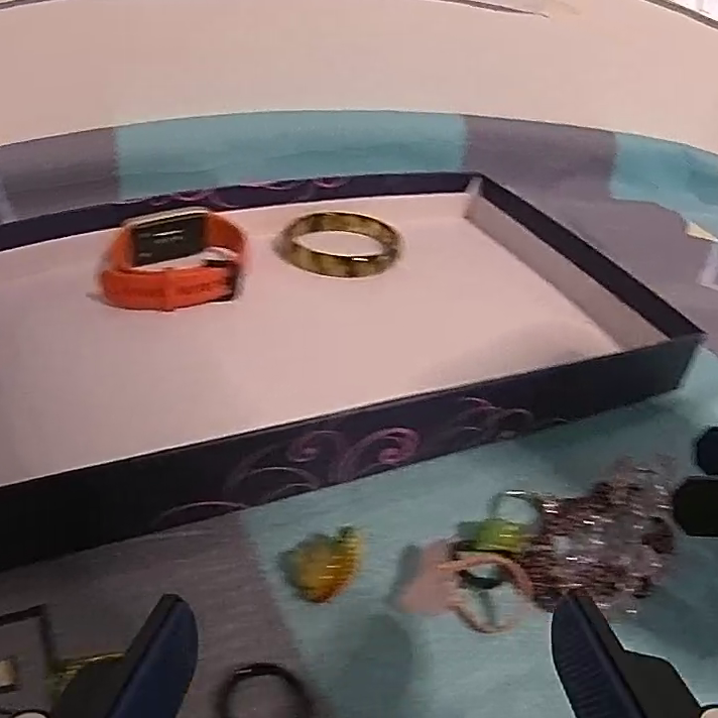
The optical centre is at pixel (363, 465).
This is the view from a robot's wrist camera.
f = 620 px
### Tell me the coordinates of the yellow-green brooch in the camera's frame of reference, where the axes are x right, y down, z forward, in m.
(-0.013, 0.032, 0.163)

